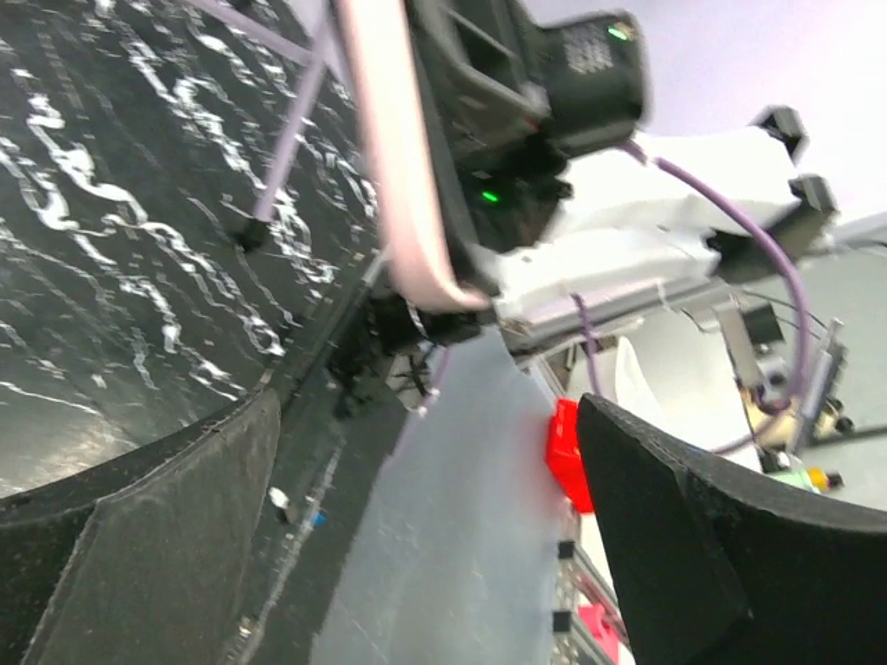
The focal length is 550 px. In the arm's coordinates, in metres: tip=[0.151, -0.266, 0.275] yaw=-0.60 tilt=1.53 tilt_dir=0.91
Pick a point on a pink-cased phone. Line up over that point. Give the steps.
Pink-cased phone: pixel (374, 24)
Going straight down, the gripper lands at: (14, 544)
Offset right in the picture ≈ -0.068 m (measured parallel to the ground, though from here the point appears right of the landing spot)
Offset up in the picture ≈ 0.052 m
Picture right, in the arm's axes = (cos(yaw), sin(yaw)) = (cos(-0.60), sin(-0.60)) = (0.825, -0.565)
Picture up, in the arm's axes = (-sin(yaw), cos(yaw)) = (0.565, 0.825)
Move = offset right · picture right + offset up · picture up = -0.068 · (0.825, -0.565) + 0.052 · (0.565, 0.825) = (-0.027, 0.081) m
Target = tip + move = (0.151, -0.266) + (-0.027, 0.081) = (0.124, -0.185) m
Distance to move = √((-0.027)² + 0.081²) = 0.085 m
Lined up before the move (within 0.02 m)? 0.085 ≥ 0.02, so no
